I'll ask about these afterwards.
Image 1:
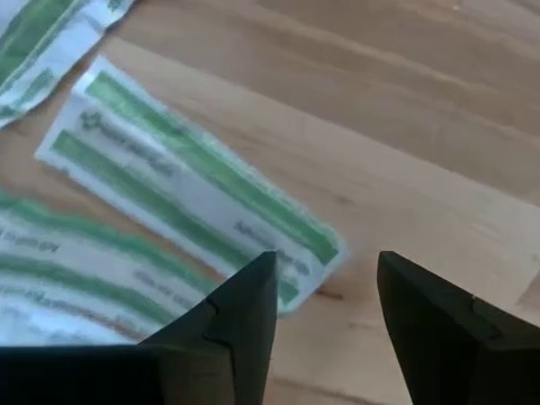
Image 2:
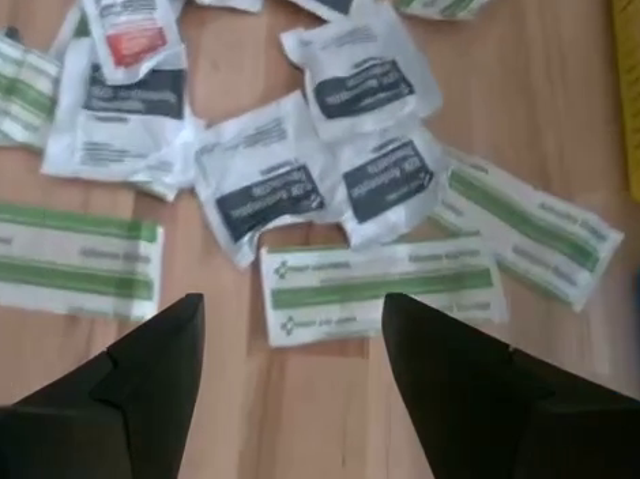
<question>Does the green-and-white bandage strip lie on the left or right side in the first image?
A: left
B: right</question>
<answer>A</answer>
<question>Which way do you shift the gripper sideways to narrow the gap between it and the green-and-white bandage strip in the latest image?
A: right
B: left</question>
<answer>B</answer>
